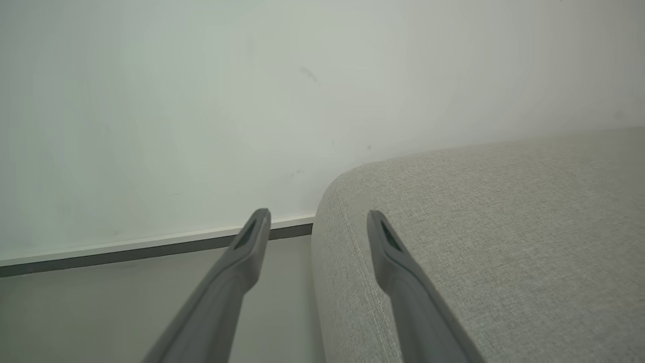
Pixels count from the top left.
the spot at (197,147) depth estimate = 0.54 metres.
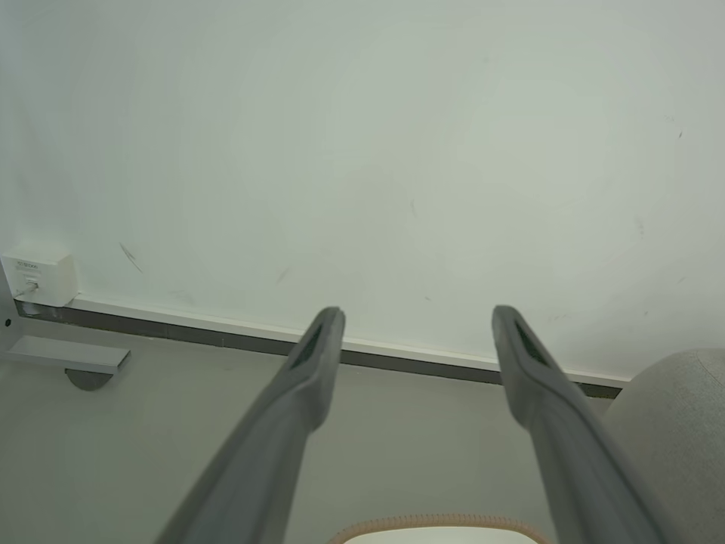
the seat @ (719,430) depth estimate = 0.39 metres.
